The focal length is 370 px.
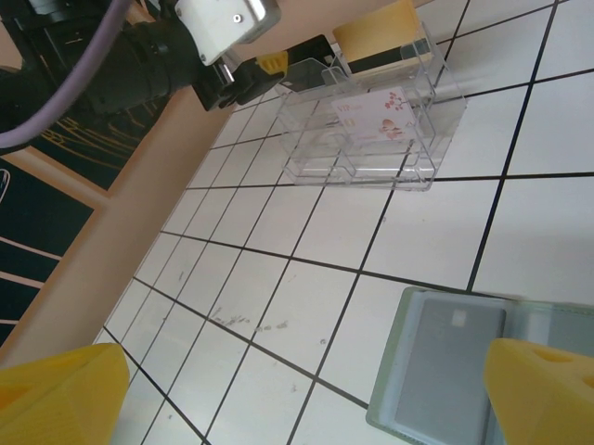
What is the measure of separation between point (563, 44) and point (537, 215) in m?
0.172

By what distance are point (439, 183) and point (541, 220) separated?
0.093 metres

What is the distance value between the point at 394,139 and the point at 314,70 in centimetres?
12.2

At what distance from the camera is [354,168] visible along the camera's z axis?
41.0cm

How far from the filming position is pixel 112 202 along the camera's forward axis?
2.321ft

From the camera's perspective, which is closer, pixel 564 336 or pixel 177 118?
pixel 564 336

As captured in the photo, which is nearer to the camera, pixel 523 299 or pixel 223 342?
pixel 523 299

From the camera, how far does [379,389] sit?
258 mm

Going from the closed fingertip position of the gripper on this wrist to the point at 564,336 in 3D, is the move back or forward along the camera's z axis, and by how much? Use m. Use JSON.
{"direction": "forward", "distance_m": 0.116}

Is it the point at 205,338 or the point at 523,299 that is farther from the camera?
the point at 205,338

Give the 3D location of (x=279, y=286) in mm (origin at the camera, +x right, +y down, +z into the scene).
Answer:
(-18, 65, 397)

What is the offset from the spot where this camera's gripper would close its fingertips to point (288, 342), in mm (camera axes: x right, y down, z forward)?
(-10, 76, 254)

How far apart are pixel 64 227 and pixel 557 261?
729mm

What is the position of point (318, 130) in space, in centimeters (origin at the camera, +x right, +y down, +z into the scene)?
(3.1, -13.3, 50.8)

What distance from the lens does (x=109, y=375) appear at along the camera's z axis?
0.087 metres

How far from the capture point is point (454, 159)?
1.077 ft

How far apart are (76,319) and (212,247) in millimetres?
338

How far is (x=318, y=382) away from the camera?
0.302 m

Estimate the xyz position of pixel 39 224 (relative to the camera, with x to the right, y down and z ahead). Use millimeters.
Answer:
(-452, -3, 638)

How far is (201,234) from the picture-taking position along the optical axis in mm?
589

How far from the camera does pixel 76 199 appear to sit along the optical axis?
0.672 m

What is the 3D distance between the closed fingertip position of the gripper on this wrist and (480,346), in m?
0.179

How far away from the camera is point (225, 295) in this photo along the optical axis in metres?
0.455

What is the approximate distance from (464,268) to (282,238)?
221 millimetres

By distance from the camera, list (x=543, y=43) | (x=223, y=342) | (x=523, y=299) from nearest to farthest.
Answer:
(x=523, y=299)
(x=543, y=43)
(x=223, y=342)

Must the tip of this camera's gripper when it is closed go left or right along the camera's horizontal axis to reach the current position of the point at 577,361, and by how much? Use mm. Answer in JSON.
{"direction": "right", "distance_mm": 56}

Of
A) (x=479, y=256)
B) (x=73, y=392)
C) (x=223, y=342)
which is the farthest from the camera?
(x=223, y=342)
